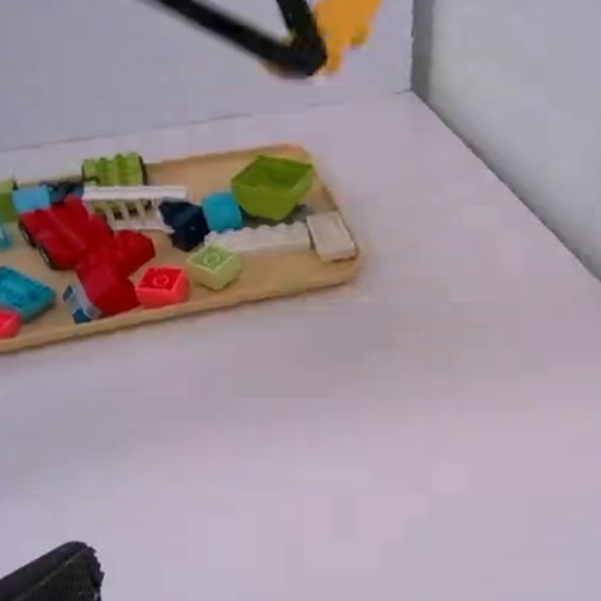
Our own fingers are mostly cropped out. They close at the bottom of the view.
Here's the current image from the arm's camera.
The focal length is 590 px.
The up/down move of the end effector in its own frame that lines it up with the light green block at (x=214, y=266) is 0.077m down.
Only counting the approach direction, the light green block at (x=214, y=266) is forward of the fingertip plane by 0.413m.
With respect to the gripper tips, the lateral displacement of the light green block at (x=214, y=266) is 0.144m to the left.
